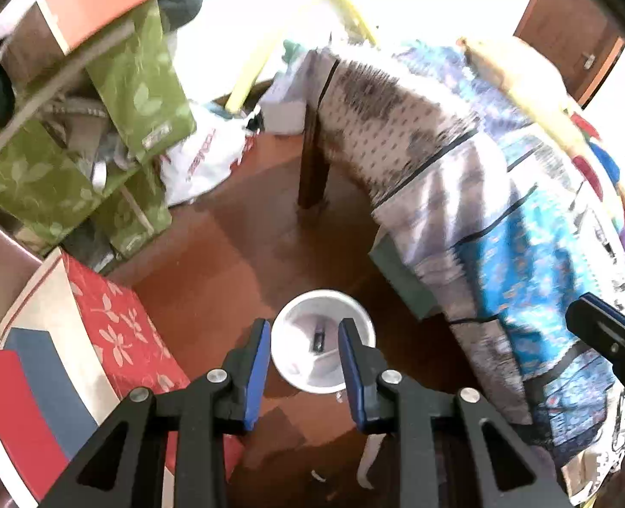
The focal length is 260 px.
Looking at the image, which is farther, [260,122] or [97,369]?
[260,122]

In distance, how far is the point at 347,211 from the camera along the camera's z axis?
2.618 feet

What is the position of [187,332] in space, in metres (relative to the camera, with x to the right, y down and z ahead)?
(-0.325, 0.202, 0.610)

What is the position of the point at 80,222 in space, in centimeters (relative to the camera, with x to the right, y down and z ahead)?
(-45.8, -6.7, 36.7)

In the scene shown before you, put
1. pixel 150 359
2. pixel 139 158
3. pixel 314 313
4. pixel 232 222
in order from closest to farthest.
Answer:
pixel 139 158 < pixel 150 359 < pixel 314 313 < pixel 232 222

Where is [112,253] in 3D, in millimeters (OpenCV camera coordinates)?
(-598, -7, 625)

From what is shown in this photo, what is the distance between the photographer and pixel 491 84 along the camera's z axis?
46.6cm

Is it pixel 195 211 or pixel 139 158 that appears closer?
pixel 139 158

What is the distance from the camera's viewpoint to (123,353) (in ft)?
1.152

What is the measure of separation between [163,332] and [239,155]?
0.583 m

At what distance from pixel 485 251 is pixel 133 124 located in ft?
1.844

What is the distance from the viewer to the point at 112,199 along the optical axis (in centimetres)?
48.0

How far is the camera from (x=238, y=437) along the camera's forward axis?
0.518 meters

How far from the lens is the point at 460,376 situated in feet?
2.060

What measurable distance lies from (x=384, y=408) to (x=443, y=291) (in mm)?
349

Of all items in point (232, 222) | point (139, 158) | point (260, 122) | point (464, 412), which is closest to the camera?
point (464, 412)

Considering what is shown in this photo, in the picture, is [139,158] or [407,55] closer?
[407,55]

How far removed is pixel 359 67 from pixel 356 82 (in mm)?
25

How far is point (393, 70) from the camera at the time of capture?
0.296 m

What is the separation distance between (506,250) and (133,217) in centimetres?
79.1

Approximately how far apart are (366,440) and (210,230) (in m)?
0.726

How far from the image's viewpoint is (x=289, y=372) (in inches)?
17.92

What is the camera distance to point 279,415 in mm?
555
